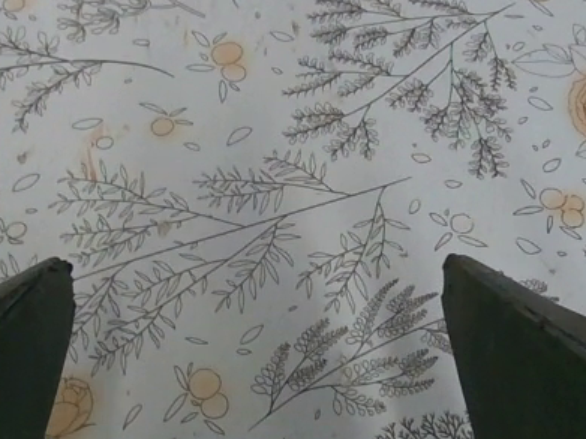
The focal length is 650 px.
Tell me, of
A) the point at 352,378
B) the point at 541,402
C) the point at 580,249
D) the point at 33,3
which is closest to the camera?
the point at 541,402

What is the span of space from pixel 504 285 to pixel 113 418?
0.13 meters

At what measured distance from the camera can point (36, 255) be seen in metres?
0.22

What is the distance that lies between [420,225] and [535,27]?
110 mm

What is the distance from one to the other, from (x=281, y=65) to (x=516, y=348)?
0.18 metres

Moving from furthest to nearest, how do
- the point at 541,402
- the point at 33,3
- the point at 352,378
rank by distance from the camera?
the point at 33,3 → the point at 352,378 → the point at 541,402

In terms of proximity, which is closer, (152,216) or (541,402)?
(541,402)

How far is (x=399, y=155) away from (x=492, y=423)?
0.14 m

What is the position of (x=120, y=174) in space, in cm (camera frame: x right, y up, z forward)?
(-6.4, 1.7, 23.6)

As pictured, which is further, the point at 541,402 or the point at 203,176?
the point at 203,176

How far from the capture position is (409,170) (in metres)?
0.24

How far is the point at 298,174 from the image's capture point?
0.791 feet

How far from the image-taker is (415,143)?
25.1cm

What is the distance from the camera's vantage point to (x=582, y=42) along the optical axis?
27.7 centimetres

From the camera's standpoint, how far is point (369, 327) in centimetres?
22.0

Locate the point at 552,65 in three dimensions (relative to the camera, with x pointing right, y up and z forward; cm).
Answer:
(10.7, 6.4, 27.1)

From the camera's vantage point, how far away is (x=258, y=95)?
0.26 meters

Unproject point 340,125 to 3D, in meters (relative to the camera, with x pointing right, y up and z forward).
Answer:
(0.018, 0.037, 0.252)

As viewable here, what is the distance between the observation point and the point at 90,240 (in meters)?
0.23

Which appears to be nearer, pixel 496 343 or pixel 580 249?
pixel 496 343

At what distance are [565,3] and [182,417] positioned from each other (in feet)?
0.77

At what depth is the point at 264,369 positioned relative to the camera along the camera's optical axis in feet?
0.69

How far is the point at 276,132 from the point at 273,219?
37mm
